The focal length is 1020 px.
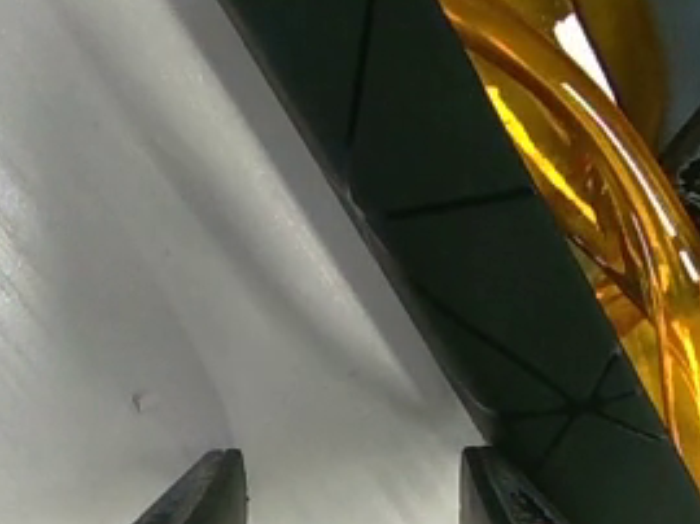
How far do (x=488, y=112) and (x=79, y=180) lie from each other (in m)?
0.056

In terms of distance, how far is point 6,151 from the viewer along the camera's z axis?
0.430ft

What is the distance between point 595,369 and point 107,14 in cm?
7.5

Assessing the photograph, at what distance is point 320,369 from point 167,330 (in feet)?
0.075

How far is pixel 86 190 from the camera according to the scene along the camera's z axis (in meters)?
0.134

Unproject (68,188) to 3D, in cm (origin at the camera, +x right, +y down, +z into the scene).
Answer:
(-3.7, -0.9, 13.4)

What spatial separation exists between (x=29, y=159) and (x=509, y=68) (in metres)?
0.062

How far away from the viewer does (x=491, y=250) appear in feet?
0.387

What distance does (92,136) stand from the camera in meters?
0.133

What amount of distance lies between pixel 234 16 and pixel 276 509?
0.246ft

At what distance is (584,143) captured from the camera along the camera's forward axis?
0.121 metres

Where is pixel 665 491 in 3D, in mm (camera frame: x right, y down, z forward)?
(41, 30, 128)

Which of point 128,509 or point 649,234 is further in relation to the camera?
point 128,509

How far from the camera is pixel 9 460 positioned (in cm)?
14.1

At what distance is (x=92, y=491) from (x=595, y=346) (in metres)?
0.074

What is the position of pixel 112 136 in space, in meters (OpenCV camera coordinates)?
(-0.031, -0.016, 0.133)

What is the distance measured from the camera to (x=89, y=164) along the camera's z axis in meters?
0.134

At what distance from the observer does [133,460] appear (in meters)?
0.145

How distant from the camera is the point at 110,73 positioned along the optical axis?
0.431 ft

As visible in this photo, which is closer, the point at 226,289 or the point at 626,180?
the point at 626,180
